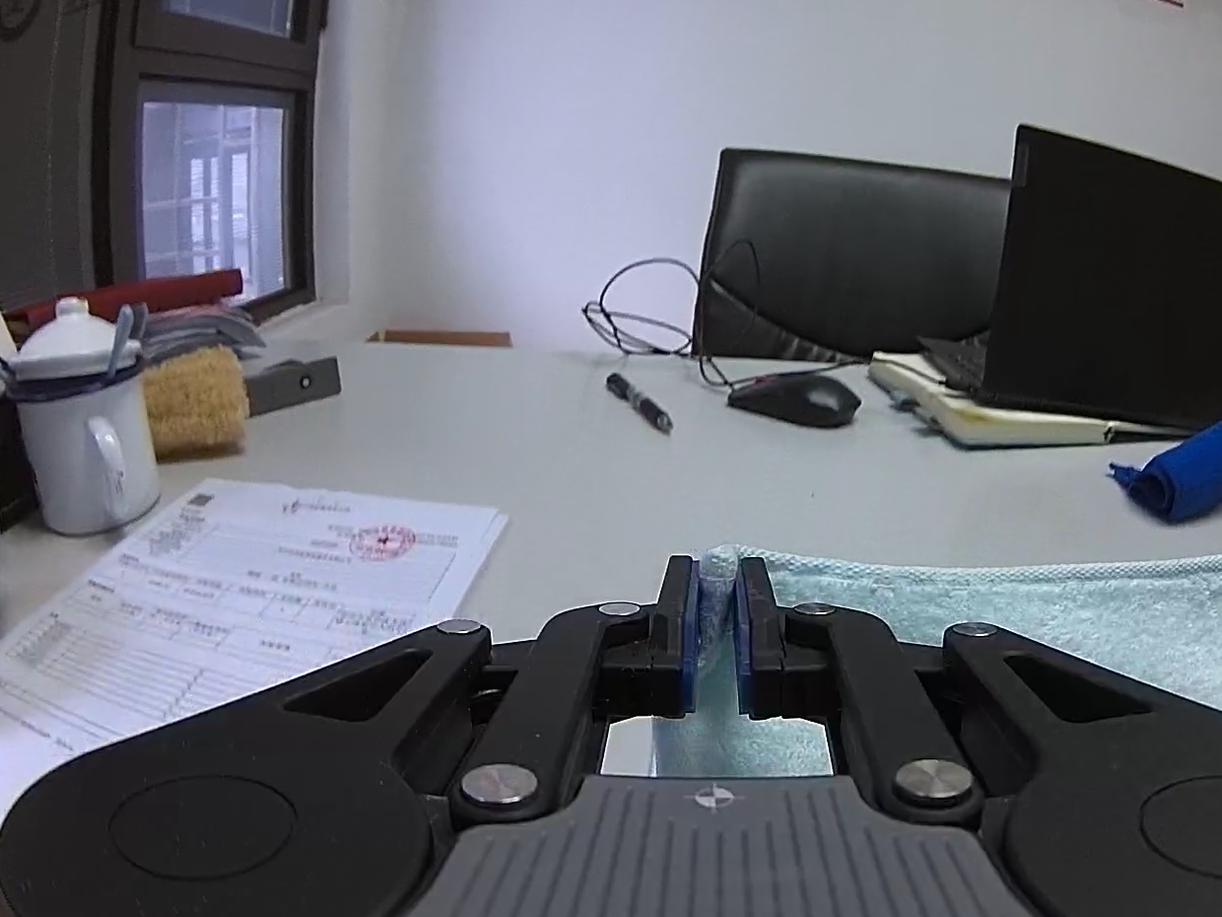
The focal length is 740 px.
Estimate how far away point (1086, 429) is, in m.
0.549
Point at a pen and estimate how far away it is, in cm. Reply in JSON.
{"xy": [620, 387], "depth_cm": 62.7}
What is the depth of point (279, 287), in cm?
152.2
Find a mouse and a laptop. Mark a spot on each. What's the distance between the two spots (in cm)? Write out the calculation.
Mouse: at (789, 396), depth ≈ 58.4 cm
Laptop: at (1140, 289), depth ≈ 53.6 cm
Gap across the image ≈ 30.4 cm
Depth gap = 58.4 - 53.6 = 4.8 cm
Straight-line distance = √(gap across the image² + depth gap²) = √(30.4² + 4.8²) = 30.8 cm
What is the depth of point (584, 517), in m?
0.404
